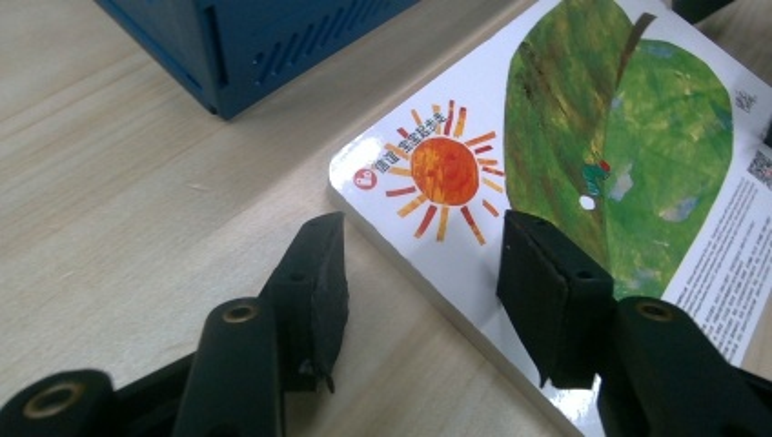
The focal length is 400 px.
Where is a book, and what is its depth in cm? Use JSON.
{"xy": [589, 126], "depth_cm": 14.3}
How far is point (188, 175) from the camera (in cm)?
11.3
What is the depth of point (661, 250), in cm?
13.0
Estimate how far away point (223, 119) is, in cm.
12.2
